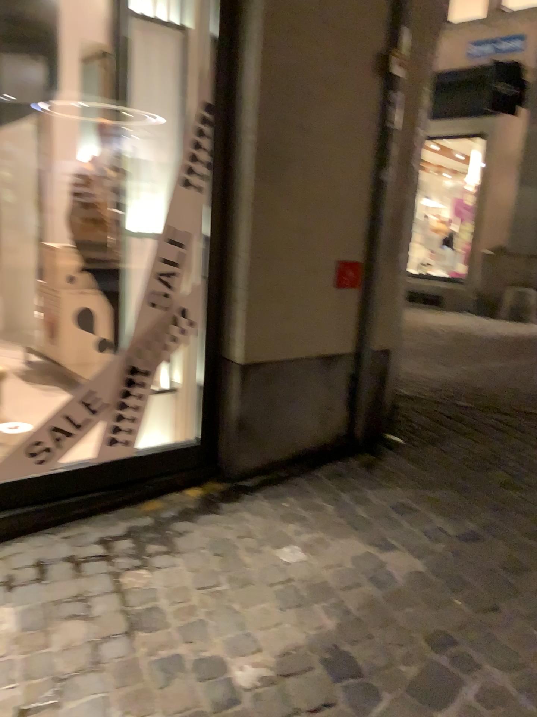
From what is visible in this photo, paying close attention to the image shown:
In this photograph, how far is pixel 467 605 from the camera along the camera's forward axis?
1785 millimetres

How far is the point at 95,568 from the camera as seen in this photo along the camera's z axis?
6.32ft

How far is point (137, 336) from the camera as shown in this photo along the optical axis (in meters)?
2.29

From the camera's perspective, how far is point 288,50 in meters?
2.30

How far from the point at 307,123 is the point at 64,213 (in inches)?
91.0

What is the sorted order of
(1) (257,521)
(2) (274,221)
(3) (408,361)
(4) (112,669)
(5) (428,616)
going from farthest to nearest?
(3) (408,361) → (2) (274,221) → (1) (257,521) → (5) (428,616) → (4) (112,669)

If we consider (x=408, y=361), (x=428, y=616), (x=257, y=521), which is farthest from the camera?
(x=408, y=361)

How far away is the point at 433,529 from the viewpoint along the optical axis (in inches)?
84.9

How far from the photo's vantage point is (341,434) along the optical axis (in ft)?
9.55

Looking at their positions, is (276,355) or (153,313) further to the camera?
(276,355)

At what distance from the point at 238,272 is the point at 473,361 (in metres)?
2.62

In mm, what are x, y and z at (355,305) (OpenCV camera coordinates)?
(416, -215, 2820)

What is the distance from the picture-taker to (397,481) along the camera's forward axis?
251cm

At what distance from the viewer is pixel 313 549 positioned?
2.06 meters

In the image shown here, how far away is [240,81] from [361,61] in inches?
24.9

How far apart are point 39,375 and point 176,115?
2492 millimetres

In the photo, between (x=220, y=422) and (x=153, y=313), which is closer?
(x=153, y=313)

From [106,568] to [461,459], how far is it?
1594mm

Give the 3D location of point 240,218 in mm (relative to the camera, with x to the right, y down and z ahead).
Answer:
(-105, -518, 2332)

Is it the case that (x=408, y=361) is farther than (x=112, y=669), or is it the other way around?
(x=408, y=361)

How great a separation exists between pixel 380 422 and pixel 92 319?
225cm

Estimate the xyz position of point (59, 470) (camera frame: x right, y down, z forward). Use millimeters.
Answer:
(-781, 448, 2225)

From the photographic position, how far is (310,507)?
7.64 feet
